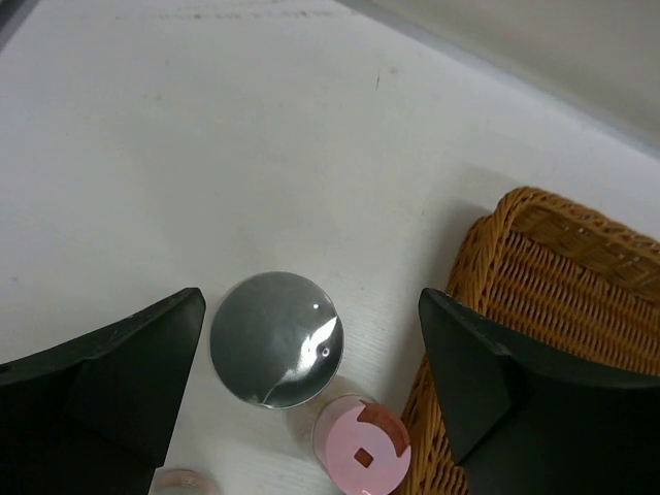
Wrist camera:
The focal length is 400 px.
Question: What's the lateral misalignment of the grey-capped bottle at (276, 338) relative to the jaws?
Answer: Best guess: 0.015 meters left.

